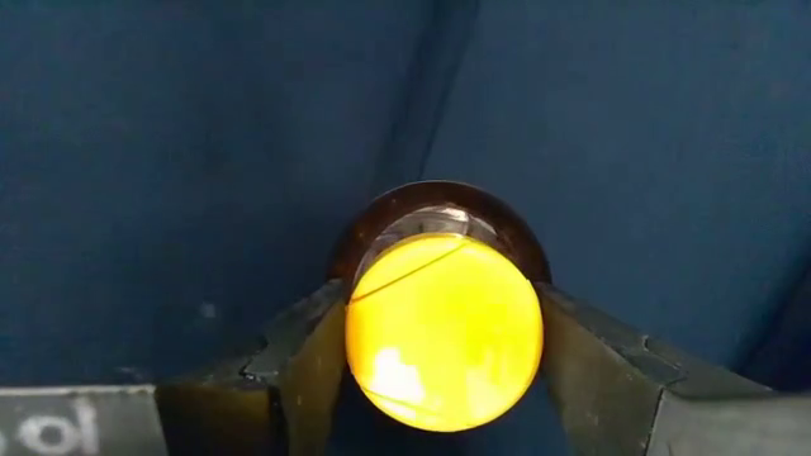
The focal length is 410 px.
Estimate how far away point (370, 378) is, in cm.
9.3
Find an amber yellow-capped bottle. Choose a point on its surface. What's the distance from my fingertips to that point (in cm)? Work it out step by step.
Where the fingertips would meet: pixel (446, 303), depth ≈ 11.0 cm
Amber yellow-capped bottle: pixel (445, 332), depth ≈ 9.2 cm
Forward = object depth - fingertip depth = 9.2 - 11.0 = -1.8 cm
Right of the fingertips ≈ -0.2 cm
Down from the fingertips ≈ 0.3 cm
Straight-line distance = √(forward² + right² + down²) = √((-1.8)² + (-0.2)² + 0.3²) = 1.8 cm
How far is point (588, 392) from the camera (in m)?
0.079
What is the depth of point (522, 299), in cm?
9.0
